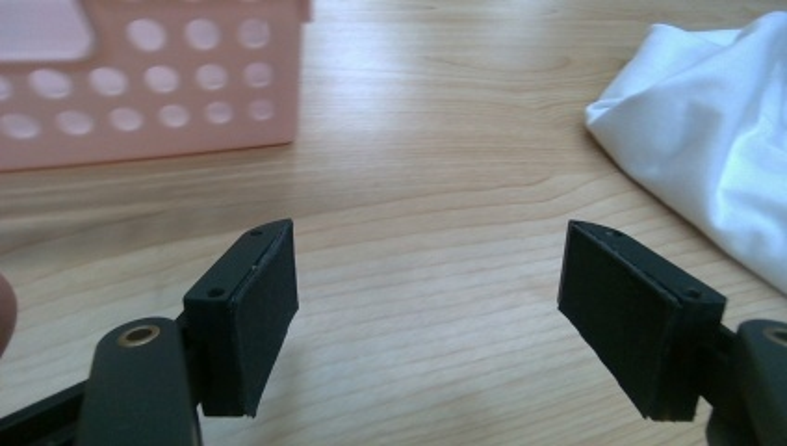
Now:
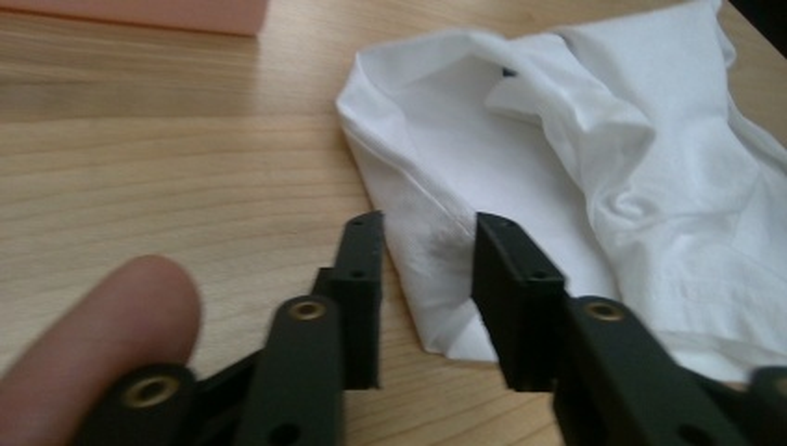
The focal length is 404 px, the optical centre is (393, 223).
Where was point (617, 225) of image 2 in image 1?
hidden
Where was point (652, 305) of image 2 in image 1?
hidden
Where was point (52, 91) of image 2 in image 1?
[131, 226]
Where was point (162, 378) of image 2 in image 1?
on the gripper
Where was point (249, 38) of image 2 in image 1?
[287, 145]
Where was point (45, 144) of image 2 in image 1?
[125, 273]
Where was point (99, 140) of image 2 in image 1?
[164, 264]
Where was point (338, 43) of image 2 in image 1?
[367, 133]
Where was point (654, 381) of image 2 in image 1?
on the gripper
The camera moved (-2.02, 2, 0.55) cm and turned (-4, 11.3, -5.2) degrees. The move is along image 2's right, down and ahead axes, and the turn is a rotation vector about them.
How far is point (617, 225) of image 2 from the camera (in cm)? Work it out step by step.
In image 1: hidden, so can't triangulate
Depth: about 14.6 cm
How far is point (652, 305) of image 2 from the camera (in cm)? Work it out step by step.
In image 1: hidden, so can't triangulate
Depth: about 13.0 cm
